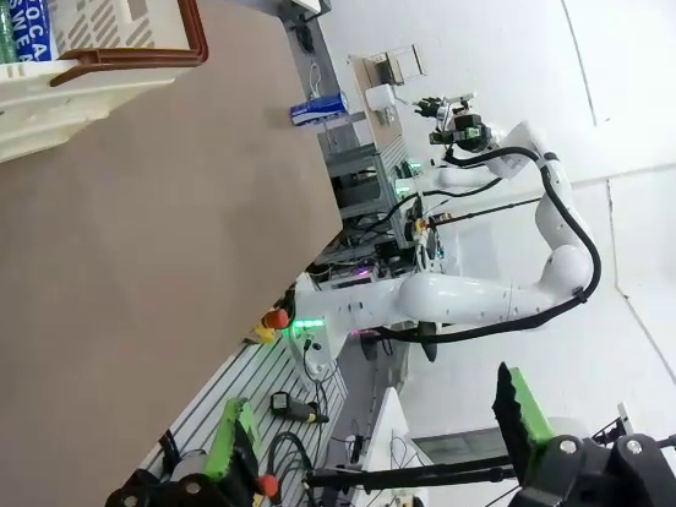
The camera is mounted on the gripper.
**Distance of point (522, 319) from the lens?**
36.5 in

**What's the as-the-crow-flies distance from point (355, 366) to point (521, 233)?**
76.7 in

**What is the direct line distance between point (140, 126) and point (626, 192)?**
166.2 in

